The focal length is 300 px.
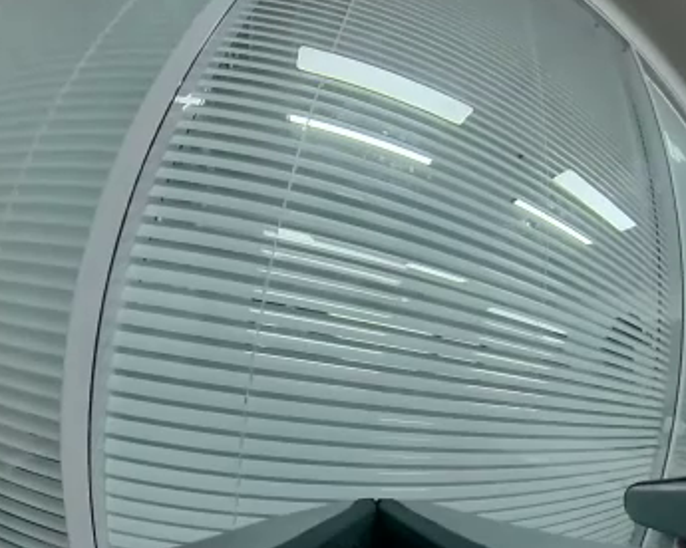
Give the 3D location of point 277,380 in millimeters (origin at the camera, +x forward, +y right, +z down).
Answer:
(294, -70, 107)

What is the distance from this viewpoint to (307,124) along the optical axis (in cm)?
37.1

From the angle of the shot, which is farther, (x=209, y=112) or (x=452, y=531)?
(x=209, y=112)

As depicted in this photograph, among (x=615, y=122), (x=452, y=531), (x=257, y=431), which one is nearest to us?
(x=452, y=531)

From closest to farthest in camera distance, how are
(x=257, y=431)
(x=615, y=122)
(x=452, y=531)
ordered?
(x=452, y=531) → (x=257, y=431) → (x=615, y=122)

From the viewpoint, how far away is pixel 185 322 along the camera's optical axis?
0.293 metres

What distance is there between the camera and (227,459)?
0.860 feet

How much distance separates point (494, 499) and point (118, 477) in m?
0.464

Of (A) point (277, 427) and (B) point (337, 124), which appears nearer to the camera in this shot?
(A) point (277, 427)

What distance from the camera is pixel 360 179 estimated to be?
1.208ft

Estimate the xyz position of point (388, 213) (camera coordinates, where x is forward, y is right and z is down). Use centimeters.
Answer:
(36.3, 5.3, -7.3)

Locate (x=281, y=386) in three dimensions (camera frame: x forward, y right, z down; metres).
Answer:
(0.293, -0.066, 0.113)

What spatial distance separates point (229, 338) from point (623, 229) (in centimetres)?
73.7

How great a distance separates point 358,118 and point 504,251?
0.858ft

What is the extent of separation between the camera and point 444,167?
15.72 inches

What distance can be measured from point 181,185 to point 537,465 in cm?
59.2

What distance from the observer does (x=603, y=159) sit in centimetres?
51.4

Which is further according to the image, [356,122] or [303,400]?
[356,122]

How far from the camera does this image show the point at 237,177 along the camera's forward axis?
0.341 meters

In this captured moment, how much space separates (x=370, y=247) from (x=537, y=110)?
44.8 centimetres

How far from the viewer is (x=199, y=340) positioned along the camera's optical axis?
11.47 inches

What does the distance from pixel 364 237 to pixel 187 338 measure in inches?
8.62

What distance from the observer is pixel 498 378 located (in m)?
0.340
